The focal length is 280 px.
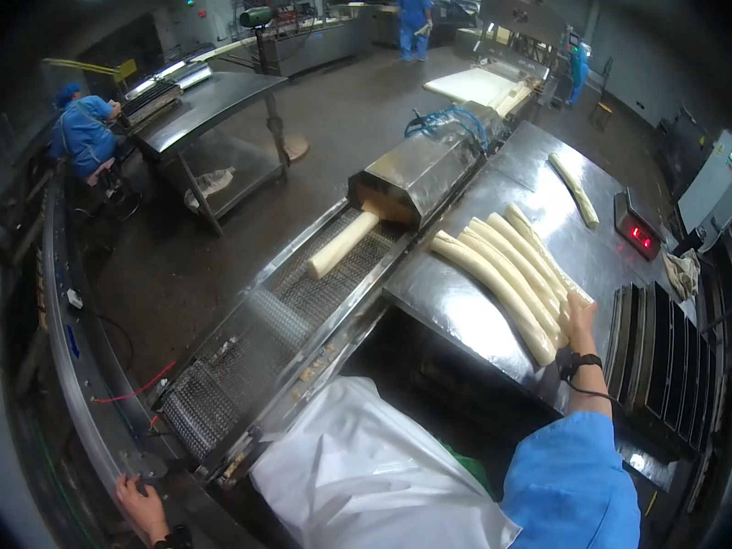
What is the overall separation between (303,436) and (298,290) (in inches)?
14.18

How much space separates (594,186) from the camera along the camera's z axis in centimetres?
85.2

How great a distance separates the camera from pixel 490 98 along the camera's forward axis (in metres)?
1.086

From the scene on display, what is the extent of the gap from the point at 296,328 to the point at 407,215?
35.2 cm

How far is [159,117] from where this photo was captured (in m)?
1.029

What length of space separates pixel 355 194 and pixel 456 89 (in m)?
0.900

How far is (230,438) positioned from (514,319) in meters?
0.619

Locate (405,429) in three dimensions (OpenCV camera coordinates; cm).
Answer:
(8.1, 31.0, 50.0)

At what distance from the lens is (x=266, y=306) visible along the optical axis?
56.6 cm

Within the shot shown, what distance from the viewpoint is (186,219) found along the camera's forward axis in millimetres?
1657

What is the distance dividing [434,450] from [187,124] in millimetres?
1547

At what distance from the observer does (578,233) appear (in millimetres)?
705

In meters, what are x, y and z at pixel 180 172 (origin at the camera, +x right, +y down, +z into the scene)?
(-1.422, -0.800, 1.724)

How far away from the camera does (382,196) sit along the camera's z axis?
0.648 metres

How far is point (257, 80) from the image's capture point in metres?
1.234

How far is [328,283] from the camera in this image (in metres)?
0.603

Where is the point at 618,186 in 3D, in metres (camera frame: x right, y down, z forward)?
(1.183, -0.428, 0.869)

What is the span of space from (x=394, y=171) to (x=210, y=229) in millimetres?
1534
